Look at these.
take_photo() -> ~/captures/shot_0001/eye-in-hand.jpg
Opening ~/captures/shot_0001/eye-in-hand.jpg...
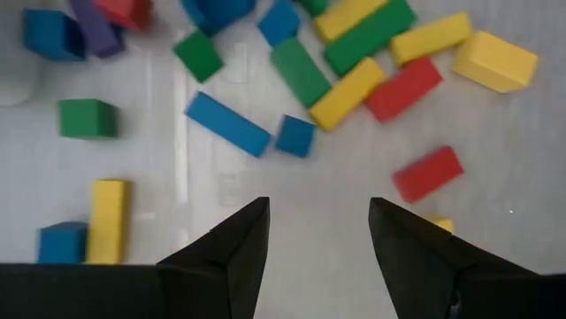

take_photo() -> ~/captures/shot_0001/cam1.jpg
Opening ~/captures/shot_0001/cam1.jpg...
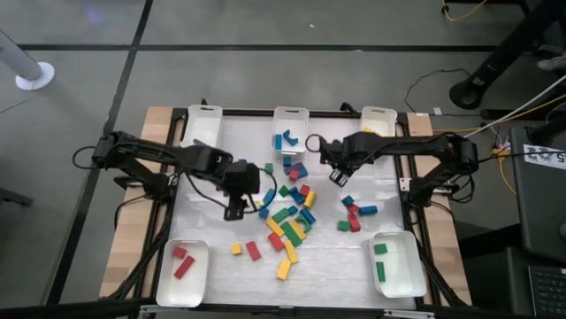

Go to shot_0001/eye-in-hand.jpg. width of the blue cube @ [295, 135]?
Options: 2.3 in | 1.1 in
1.1 in
